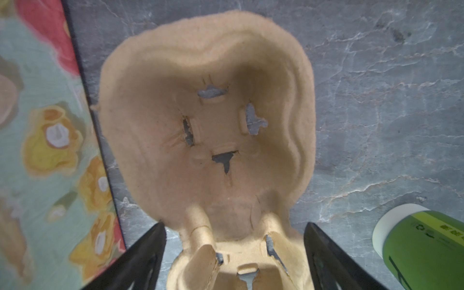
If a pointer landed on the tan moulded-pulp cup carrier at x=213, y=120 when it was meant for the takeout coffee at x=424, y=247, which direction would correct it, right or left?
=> Right
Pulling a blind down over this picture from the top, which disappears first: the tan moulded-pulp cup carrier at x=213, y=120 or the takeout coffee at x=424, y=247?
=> The tan moulded-pulp cup carrier
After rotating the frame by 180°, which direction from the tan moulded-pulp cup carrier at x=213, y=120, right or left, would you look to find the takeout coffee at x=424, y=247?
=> Left
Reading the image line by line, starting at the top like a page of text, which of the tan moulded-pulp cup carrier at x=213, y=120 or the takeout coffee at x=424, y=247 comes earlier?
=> The tan moulded-pulp cup carrier
